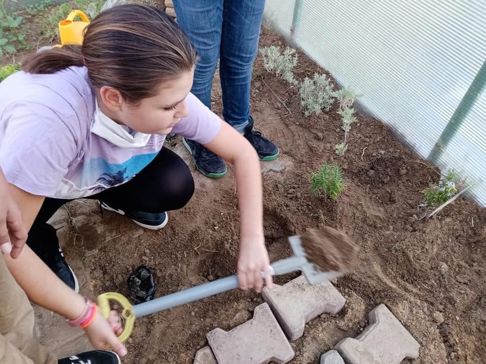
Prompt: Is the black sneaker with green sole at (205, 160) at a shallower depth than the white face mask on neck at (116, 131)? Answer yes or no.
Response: No.

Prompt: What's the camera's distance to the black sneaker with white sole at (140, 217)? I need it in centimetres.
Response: 176 cm.

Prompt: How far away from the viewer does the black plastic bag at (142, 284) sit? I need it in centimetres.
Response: 162 cm.

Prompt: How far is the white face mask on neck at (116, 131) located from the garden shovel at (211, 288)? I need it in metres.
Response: 0.45 m.

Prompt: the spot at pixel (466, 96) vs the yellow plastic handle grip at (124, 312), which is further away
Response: The spot at pixel (466, 96).

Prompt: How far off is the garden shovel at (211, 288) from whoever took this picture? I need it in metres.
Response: 1.31 m.

